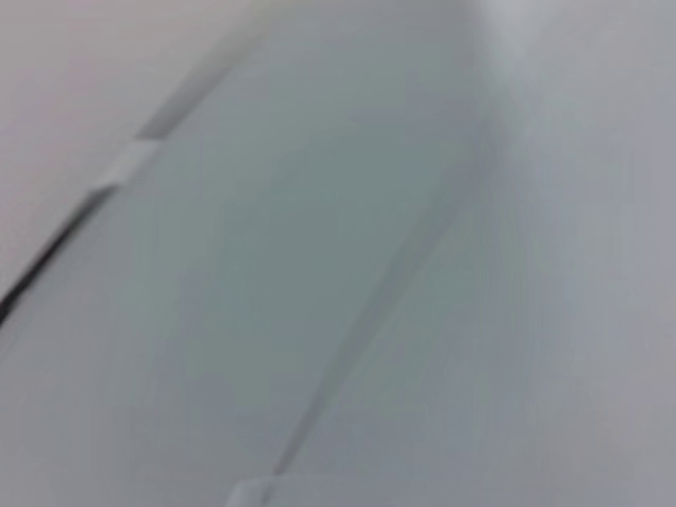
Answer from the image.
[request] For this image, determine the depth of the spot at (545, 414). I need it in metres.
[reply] 0.483
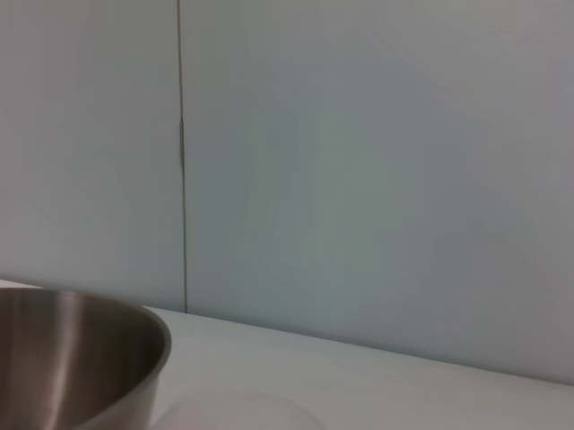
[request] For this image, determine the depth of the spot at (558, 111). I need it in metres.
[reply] 0.419
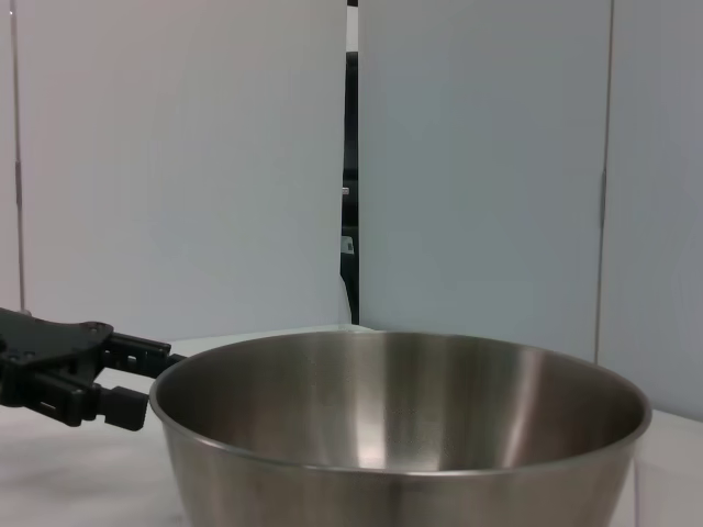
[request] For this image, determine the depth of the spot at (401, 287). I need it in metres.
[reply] 0.872
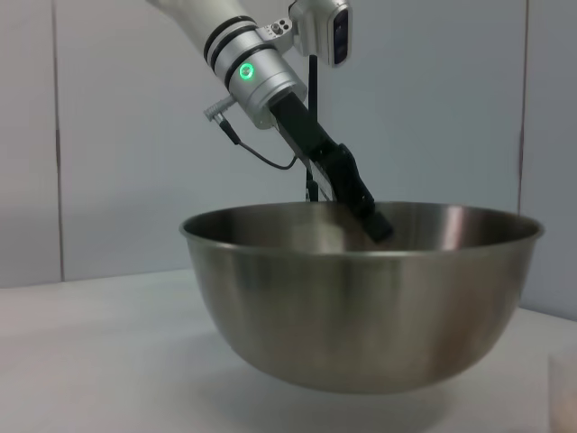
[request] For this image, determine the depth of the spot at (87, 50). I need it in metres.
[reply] 0.758
